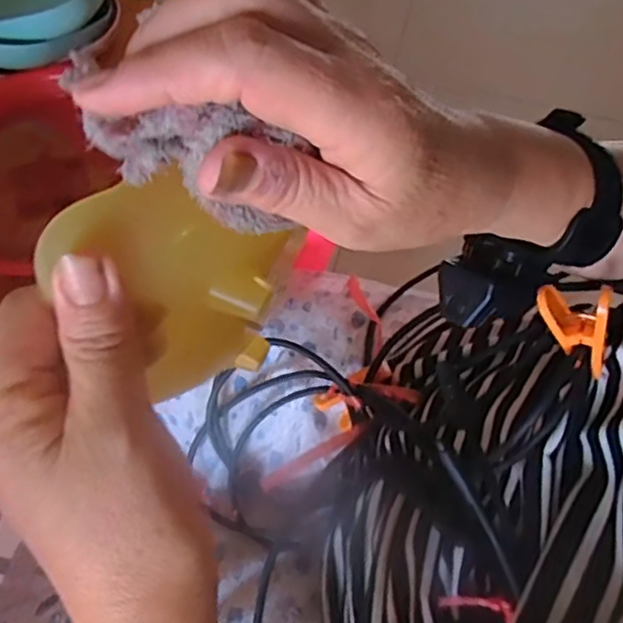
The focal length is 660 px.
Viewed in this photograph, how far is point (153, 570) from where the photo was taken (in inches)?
8.35

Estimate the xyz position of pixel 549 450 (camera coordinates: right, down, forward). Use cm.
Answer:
(11.2, 6.4, 31.4)

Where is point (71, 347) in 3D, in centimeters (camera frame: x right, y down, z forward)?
(-7.6, 1.1, 21.4)

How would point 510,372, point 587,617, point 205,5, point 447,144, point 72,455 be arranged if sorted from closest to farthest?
point 205,5
point 72,455
point 447,144
point 587,617
point 510,372

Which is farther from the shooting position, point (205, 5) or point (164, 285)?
point (164, 285)

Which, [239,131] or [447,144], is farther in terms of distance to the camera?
[447,144]

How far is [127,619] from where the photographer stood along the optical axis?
213 millimetres

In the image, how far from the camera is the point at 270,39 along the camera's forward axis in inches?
6.92

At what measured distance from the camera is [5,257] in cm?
49.4

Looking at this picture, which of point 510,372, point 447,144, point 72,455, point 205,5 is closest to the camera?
point 205,5

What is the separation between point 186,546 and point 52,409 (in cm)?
6.0

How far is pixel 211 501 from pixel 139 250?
0.306 meters

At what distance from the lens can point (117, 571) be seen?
20.9 cm

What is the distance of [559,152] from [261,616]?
328mm

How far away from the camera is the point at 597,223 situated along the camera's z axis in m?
0.298

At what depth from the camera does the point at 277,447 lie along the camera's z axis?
0.492 m

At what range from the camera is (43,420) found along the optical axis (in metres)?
0.209

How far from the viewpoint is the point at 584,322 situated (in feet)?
1.048

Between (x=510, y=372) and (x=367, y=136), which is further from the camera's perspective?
(x=510, y=372)

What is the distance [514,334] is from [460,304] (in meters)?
0.100

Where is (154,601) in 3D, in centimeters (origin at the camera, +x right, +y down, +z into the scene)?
(-4.8, 8.8, 21.3)

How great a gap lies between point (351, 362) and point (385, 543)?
0.138 m

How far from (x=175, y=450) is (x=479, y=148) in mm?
154
